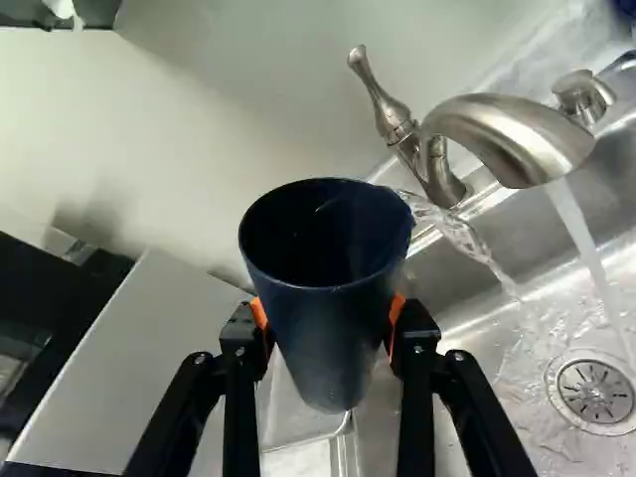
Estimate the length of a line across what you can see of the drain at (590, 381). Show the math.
Actual size ≈ 11.1 cm
Endpoints: (590, 350), (590, 431)
Size in pixels = 431 - 350 = 81 px
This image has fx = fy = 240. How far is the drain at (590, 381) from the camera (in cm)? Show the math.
Depth = focal length × actual size / size in pixels = 240 × 11.1 / 81 = 32.9 cm
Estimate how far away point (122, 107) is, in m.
0.38
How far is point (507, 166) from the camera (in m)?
0.15
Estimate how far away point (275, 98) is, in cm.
38.5
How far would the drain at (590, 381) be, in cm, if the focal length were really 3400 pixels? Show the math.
Depth = focal length × actual size / size in pixels = 3400 × 11.1 / 81 = 465.9 cm
